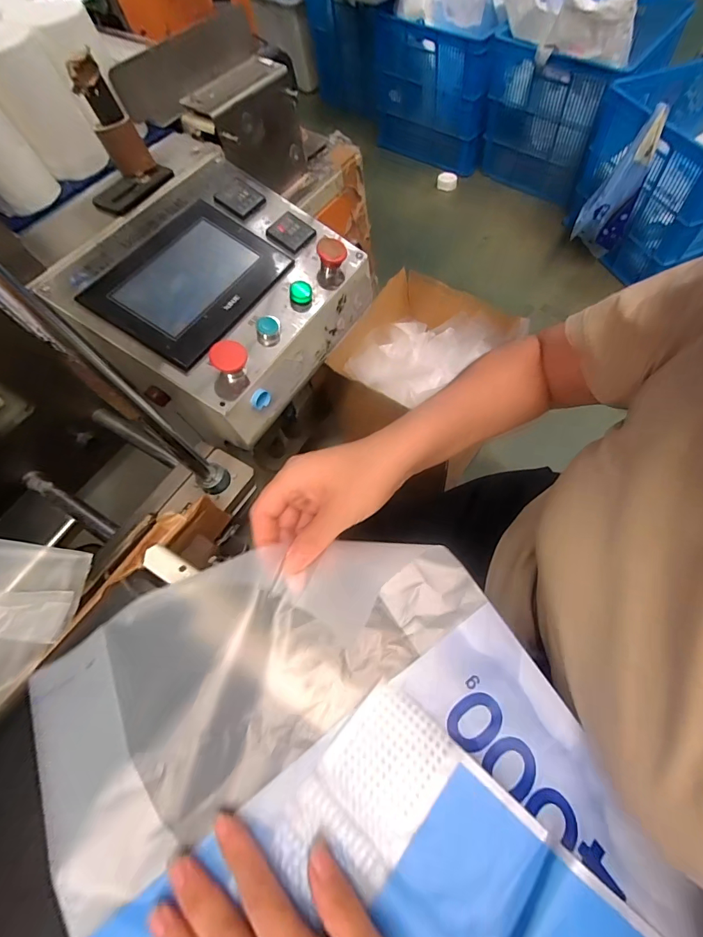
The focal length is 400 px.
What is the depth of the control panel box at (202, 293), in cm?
55.5
